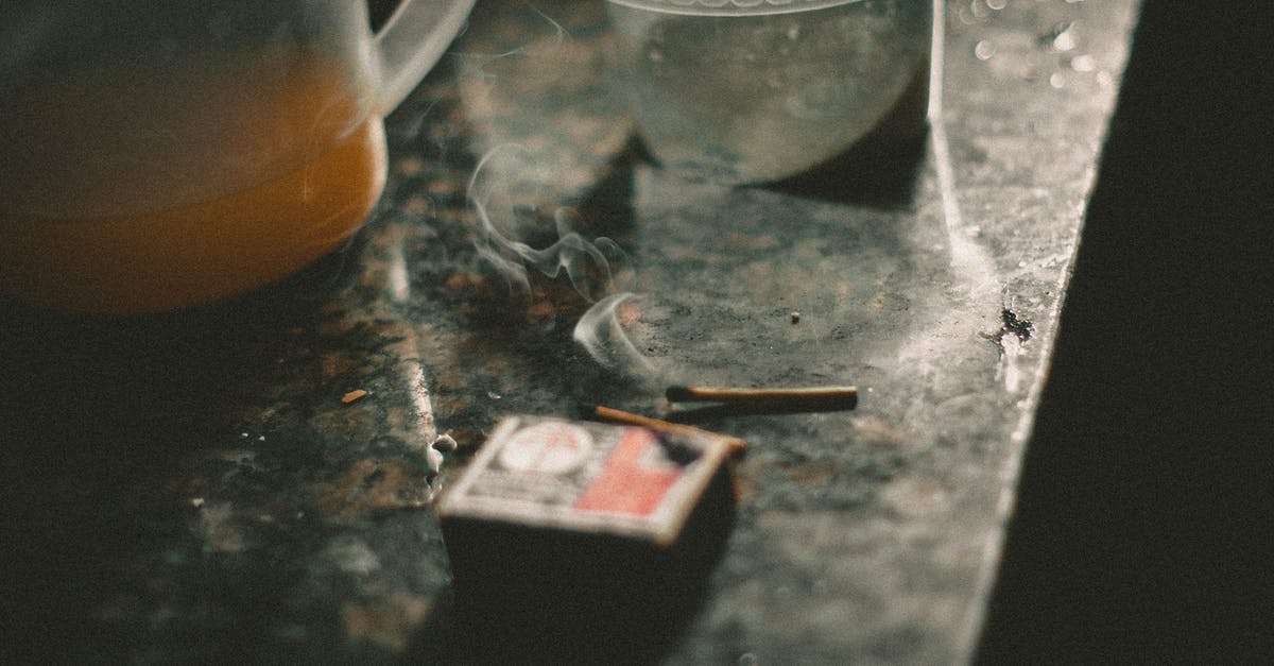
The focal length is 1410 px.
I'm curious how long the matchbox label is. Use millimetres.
49 mm
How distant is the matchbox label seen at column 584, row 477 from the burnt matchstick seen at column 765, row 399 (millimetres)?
59 mm
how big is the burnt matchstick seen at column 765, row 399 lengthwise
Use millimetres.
44 mm
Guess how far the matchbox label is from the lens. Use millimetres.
279 mm
